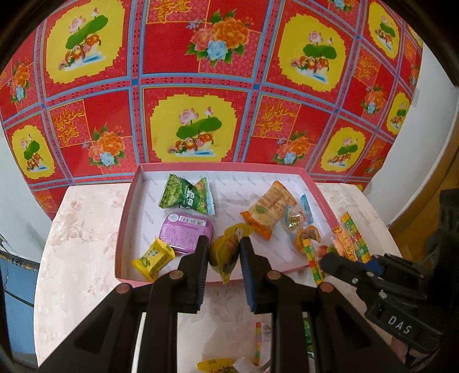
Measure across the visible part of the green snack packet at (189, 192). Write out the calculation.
Physical span ~ 6.3 cm
Edges: (164, 189), (210, 196)
Span in the image = sqrt((210 - 164)**2 + (196 - 189)**2) = 47 px
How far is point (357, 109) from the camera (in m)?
0.216
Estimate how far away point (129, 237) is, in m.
0.182
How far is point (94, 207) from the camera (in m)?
0.208
